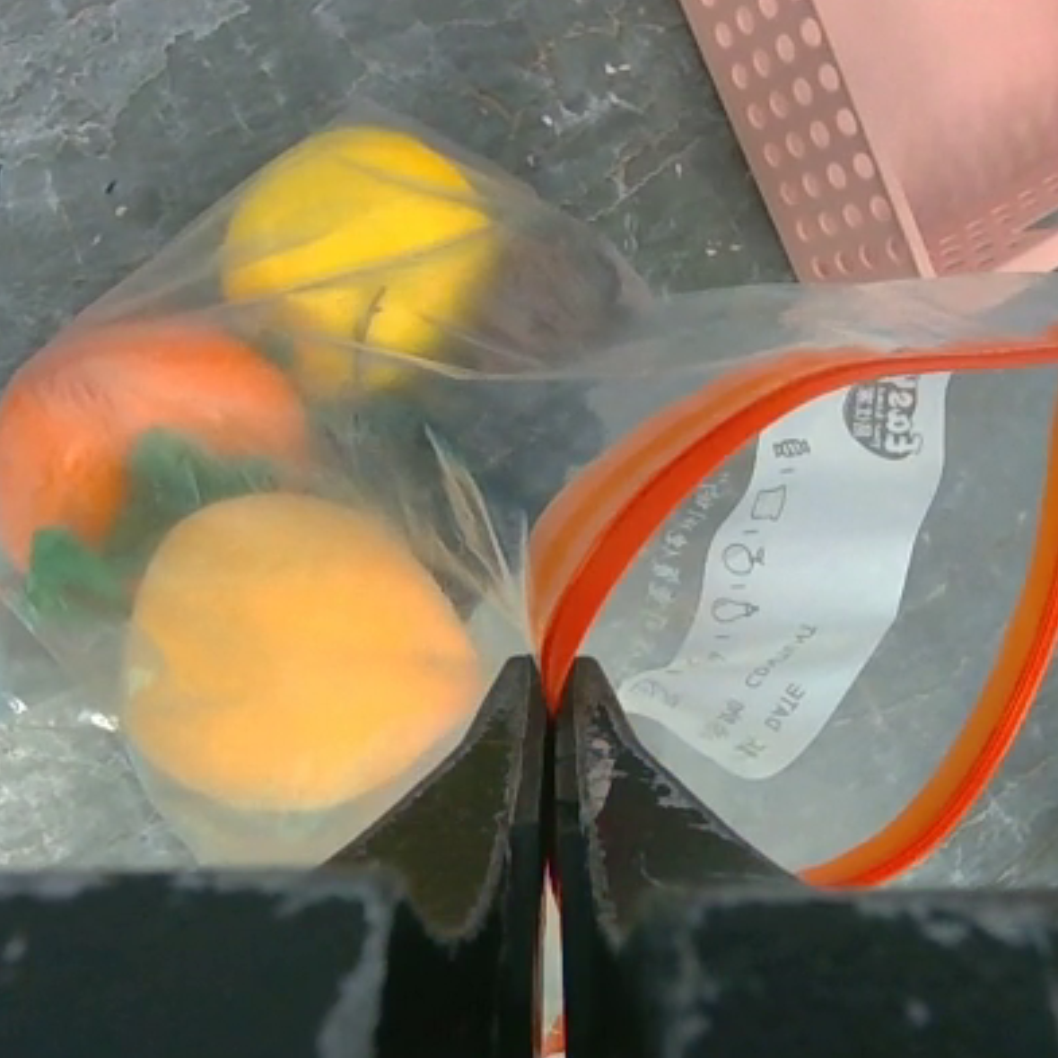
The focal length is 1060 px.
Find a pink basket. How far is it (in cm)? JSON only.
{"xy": [967, 84], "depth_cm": 43.1}
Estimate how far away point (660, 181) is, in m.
0.389
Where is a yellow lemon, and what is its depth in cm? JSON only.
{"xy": [370, 232], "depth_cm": 29.9}
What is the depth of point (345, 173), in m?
0.295
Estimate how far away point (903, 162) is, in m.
0.423
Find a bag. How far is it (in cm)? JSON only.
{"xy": [232, 588], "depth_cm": 27.4}
